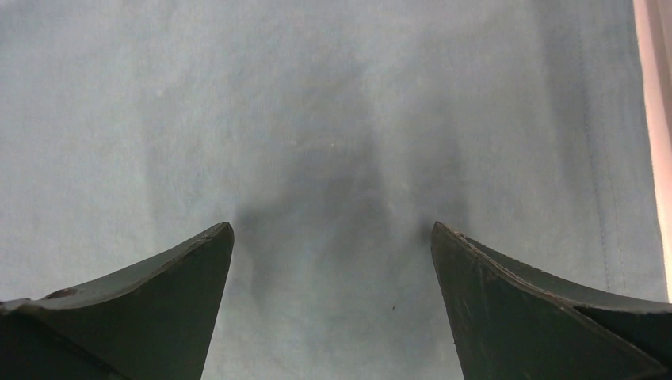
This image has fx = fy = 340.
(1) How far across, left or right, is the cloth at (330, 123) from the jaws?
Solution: Left by 0.1 cm
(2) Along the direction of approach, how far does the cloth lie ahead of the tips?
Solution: Approx. 4.8 cm
